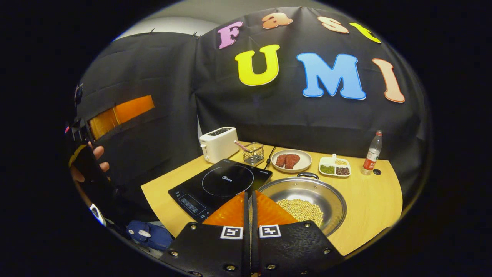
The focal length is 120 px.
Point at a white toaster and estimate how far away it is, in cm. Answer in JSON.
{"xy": [219, 143], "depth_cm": 61.7}
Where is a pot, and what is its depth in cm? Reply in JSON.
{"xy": [330, 200], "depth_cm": 27.1}
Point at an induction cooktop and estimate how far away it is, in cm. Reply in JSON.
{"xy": [219, 184], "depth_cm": 39.1}
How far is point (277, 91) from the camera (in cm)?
64.4
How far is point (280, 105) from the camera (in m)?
0.665
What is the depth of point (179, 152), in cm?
110.0
